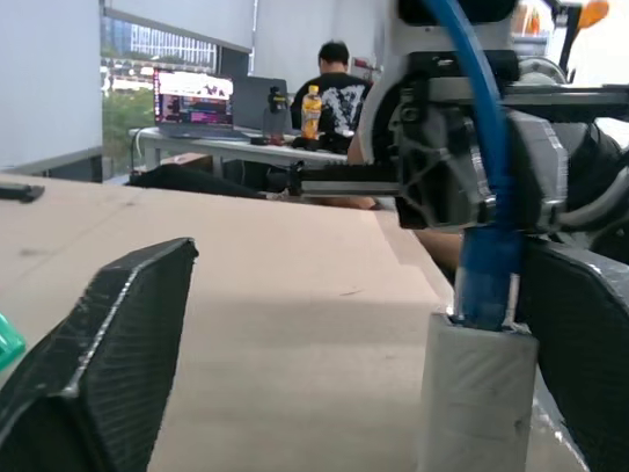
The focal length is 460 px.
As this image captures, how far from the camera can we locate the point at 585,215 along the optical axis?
0.897ft

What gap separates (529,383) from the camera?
0.297 ft

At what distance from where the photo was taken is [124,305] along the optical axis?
0.220 feet

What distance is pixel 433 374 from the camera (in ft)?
0.316

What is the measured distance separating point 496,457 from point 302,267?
36.2 cm

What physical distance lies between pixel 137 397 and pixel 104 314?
0.048ft

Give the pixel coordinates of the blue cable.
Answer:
[484, 275]

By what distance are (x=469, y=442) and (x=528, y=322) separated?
1.08 inches

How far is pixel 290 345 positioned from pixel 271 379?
0.041 metres

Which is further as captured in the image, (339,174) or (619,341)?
(339,174)

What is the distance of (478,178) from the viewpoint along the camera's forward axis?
0.089 m

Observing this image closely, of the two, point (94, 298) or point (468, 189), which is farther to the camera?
point (468, 189)

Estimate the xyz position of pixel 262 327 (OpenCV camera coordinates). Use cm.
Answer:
(-3.8, 6.6, 33.3)

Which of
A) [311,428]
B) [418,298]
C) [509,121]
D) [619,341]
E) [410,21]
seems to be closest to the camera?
[619,341]

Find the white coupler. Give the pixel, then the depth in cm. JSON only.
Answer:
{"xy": [477, 408], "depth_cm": 9.3}

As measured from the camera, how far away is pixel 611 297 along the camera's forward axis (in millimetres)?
67

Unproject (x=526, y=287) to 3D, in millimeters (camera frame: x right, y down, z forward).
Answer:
(44, 11, 95)

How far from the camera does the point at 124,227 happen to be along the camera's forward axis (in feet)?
1.639

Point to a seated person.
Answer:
(331, 102)

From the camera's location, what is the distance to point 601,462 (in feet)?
0.233
